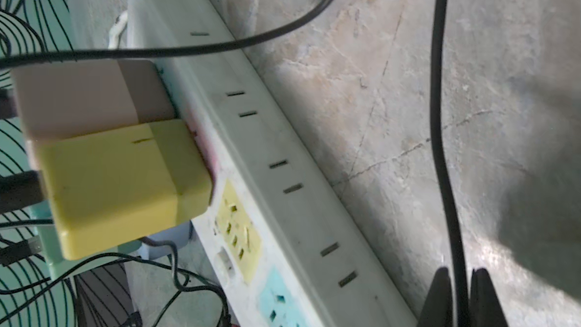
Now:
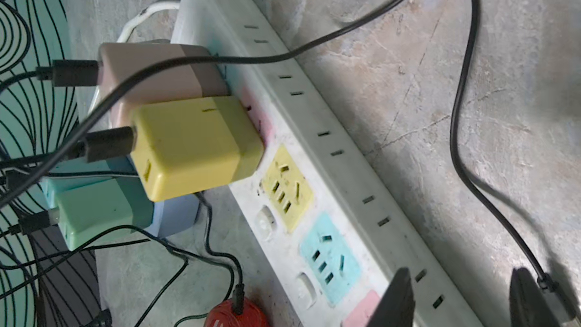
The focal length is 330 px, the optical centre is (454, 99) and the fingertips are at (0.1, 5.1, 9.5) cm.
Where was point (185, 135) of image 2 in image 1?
[103, 178]
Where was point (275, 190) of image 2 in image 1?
[228, 232]
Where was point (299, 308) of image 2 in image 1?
out of view
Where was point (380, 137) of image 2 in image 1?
[347, 166]
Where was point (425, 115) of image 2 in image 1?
[394, 141]
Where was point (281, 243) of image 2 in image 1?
[241, 293]
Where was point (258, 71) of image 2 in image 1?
[200, 89]
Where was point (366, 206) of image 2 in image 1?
[325, 259]
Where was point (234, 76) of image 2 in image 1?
[179, 95]
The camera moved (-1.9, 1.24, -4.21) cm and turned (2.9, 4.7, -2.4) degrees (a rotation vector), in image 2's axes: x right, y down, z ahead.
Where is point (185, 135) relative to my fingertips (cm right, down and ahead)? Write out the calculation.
Match in image 1: (103, 178)
Lens distortion: small
Corrected for the turn = (103, 178) rotated by (-2.9, -4.7, 2.4) degrees = (30, 188)
Disparity in x = 30 - 185 = -155 px
Pixels from centre = 30 - 454 = -424 px
Depth = (focal length * move right - pixels from centre * move ahead) / disparity = (330 * (-1.9) - (-424) * (-4.21)) / (-155) = (-627 - 1785.04) / (-155) = -2412.04 / (-155) = 15.6 cm
Right of the camera = (x - centre x) * depth / focal length = (185 - 454) * 15.6 / 330 = -12.7 cm
Down from the camera = (y - centre y) * depth / focal length = (135 - 99) * 15.6 / 330 = 1.7 cm
Offset = (right, down, depth) - fingertips = (-12.7, 1.7, 15.6) - (0.1, 5.1, 9.5) = (-12.8, -3.4, 6.1) cm
If I closed now, would that point be between the fingertips? no
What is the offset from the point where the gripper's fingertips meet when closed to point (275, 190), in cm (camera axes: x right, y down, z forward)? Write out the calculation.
Match in image 1: (228, 232)
Lens distortion: small
Corrected for the turn = (228, 232) rotated by (-2.9, -4.7, 2.4) degrees = (174, 250)
Disparity in x = 174 - 275 = -101 px
Pixels from centre = 174 - 454 = -280 px
Depth = (focal length * move right - pixels from centre * move ahead) / disparity = (330 * (-1.9) - (-280) * (-4.21)) / (-101) = (-627 - 1178.8) / (-101) = -1805.8 / (-101) = 17.9 cm
Right of the camera: about -9.8 cm
Down from the camera: about 4.6 cm
Offset = (right, down, depth) - fingertips = (-9.8, 4.6, 17.9) - (0.1, 5.1, 9.5) = (-9.9, -0.5, 8.4) cm
If I closed now, would that point be between the fingertips? no
